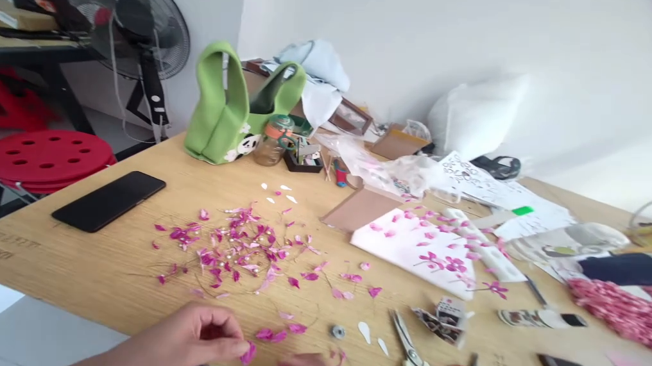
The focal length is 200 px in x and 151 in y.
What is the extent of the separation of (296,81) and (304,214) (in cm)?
37.2

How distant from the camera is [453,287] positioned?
1.524ft

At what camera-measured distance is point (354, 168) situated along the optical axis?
583 millimetres

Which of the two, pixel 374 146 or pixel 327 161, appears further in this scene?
pixel 374 146

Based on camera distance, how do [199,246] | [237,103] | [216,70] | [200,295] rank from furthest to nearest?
[237,103] > [216,70] > [199,246] > [200,295]

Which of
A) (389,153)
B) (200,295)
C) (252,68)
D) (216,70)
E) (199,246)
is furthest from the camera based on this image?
(389,153)

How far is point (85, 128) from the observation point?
0.76 meters

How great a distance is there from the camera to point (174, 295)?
0.21m

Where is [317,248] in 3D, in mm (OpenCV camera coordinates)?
(-16, 173, 393)

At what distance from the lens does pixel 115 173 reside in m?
0.31

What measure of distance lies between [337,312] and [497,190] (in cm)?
92.5

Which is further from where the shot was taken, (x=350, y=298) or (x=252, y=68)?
(x=252, y=68)

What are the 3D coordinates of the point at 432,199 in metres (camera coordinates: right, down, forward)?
(0.326, 0.078, 0.772)

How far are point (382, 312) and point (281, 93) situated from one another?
590mm

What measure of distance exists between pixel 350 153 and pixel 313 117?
0.17 meters

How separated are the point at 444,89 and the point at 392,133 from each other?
43.7 centimetres

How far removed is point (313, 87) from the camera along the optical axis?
60.2 cm

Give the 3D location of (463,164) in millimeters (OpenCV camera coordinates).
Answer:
(514, -84, 996)

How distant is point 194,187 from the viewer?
0.37 metres

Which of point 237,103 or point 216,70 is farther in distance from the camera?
point 237,103

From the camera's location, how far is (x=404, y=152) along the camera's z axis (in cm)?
86.4

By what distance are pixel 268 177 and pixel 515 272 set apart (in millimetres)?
660

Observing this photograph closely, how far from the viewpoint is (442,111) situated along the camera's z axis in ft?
3.42
